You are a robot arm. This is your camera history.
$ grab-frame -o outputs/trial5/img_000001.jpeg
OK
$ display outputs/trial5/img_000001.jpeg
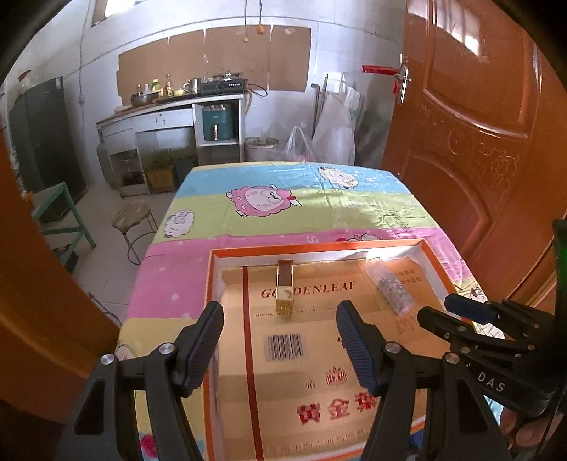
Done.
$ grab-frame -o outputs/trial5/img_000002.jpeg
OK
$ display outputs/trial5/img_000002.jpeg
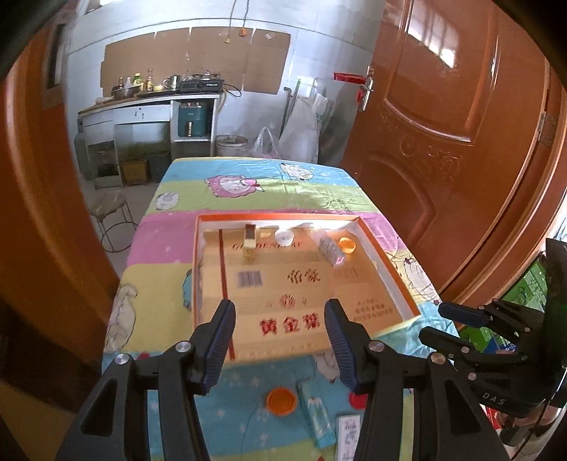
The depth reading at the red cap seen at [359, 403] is 19.0 centimeters.
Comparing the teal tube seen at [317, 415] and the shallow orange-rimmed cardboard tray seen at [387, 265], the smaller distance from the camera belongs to the teal tube.
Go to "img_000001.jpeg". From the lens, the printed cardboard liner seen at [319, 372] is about 17.6 centimeters away.
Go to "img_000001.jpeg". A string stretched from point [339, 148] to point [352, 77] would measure 95.1 centimeters.
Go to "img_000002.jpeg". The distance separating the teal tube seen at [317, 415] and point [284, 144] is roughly 159.0 centimeters.
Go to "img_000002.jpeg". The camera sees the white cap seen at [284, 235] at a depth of 35.4 centimeters.
